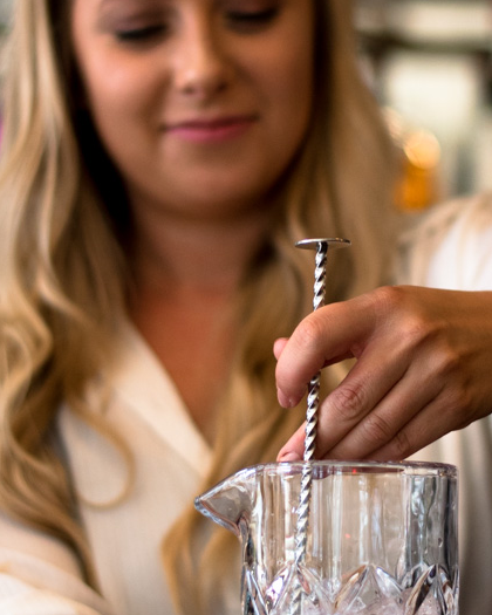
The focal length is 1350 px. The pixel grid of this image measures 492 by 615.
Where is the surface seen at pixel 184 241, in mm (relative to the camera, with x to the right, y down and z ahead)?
(-62, -67, 1378)

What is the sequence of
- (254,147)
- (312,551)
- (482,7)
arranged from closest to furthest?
(312,551) < (254,147) < (482,7)

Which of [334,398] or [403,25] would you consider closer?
[334,398]

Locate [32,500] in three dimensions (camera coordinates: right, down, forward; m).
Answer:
(-0.19, 0.17, 1.17)

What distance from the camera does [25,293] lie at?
1.33 meters

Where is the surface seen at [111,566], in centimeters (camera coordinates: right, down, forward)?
(-12, 23, 121)

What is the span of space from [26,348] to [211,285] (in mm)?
216

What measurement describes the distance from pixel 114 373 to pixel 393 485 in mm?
675

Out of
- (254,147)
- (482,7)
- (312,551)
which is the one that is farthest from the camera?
(482,7)

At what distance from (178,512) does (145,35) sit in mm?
441

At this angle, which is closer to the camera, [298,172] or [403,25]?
[298,172]

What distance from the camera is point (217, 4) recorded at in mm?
1242

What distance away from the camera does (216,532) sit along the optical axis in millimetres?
1169

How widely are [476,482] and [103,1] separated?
560mm

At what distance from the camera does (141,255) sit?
1426 mm

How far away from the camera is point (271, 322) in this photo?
4.27 feet

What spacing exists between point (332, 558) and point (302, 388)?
0.09 m

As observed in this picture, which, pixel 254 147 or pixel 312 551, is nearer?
pixel 312 551

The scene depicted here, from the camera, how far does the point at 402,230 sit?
4.44ft

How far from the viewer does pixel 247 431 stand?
1.21 meters

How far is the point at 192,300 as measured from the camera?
1.38m

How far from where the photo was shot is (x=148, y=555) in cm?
121

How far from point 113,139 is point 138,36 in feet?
0.33
